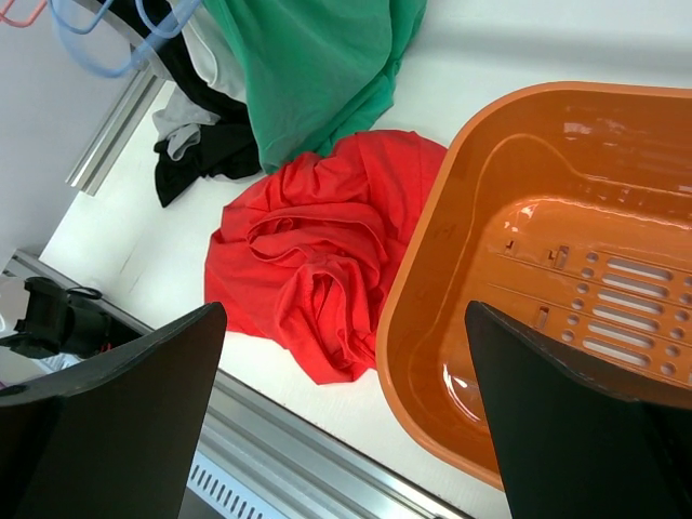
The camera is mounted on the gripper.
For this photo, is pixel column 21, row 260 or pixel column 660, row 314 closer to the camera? pixel column 660, row 314
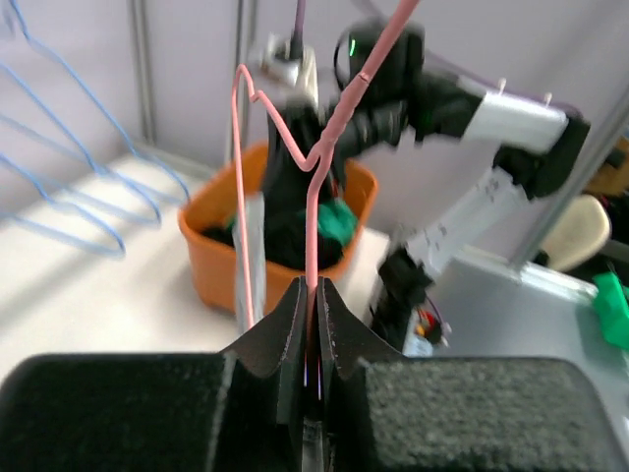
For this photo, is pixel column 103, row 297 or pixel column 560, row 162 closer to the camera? pixel column 560, row 162
